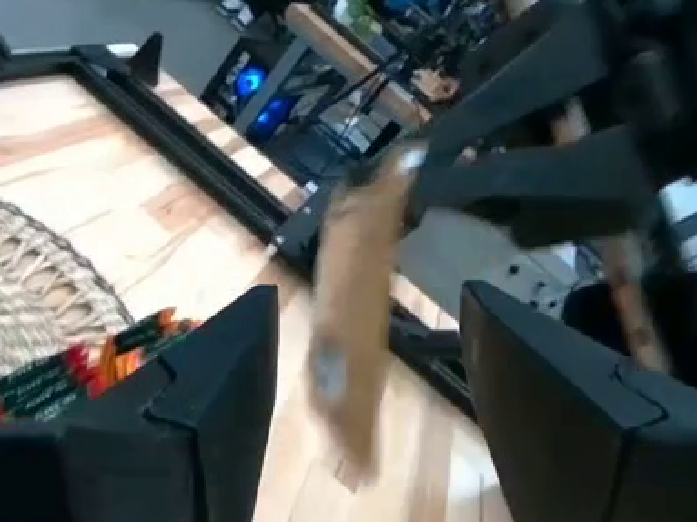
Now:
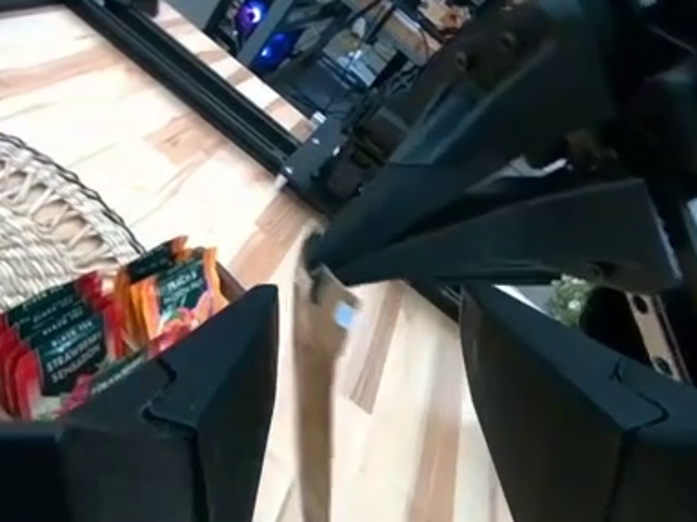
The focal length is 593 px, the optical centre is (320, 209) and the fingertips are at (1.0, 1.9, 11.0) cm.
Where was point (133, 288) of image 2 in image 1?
[119, 360]
